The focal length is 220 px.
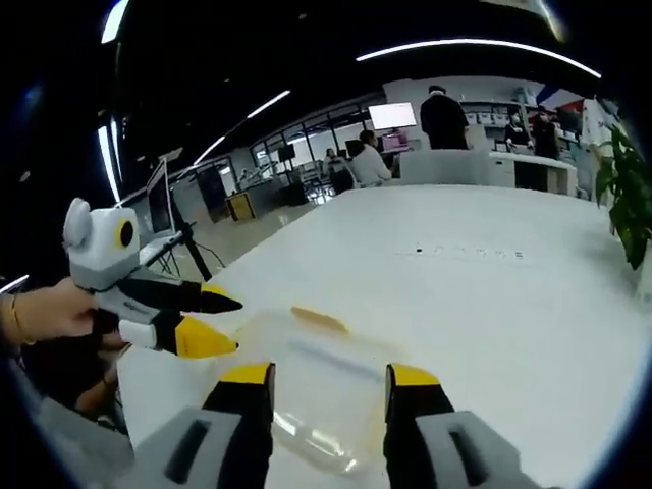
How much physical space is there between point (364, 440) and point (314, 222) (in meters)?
0.655

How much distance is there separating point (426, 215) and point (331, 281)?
1.152ft

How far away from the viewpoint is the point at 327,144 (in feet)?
14.204

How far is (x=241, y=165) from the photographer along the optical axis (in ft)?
15.648

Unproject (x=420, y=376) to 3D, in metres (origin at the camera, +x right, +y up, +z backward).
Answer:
(0.045, -0.057, -0.086)

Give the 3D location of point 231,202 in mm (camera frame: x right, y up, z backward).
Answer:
(-2218, 1341, -4489)

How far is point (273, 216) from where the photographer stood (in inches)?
159.72

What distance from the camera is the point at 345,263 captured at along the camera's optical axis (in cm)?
42.3

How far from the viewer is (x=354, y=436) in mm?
143

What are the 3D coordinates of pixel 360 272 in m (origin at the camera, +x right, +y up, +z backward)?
(0.058, -0.022, -0.382)

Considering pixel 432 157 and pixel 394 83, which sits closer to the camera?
pixel 432 157

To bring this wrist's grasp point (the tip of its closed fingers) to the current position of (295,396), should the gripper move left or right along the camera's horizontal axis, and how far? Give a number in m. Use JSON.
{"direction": "left", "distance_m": 0.045}

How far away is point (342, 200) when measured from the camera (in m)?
0.920

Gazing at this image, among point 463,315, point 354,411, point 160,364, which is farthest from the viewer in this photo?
point 160,364

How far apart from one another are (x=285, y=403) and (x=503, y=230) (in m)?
0.532

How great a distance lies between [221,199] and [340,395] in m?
5.743

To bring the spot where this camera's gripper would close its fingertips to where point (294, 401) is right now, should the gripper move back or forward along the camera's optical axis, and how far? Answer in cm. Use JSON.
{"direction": "forward", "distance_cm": 6.2}

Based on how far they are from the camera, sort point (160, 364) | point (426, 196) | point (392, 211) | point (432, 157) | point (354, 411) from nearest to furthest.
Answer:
point (354, 411)
point (160, 364)
point (392, 211)
point (426, 196)
point (432, 157)

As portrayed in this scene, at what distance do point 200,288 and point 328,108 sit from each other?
5.005 meters

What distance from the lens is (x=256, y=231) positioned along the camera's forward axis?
342.4cm

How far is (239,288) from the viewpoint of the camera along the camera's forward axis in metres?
0.440

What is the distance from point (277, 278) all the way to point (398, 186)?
76.8 cm

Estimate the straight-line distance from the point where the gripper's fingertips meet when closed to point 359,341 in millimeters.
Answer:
129

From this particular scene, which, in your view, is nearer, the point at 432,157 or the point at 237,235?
the point at 432,157

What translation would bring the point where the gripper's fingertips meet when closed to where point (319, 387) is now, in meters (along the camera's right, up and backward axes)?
(-0.020, -0.082, -0.074)

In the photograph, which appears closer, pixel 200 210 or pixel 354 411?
pixel 354 411

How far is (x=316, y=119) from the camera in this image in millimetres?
4104
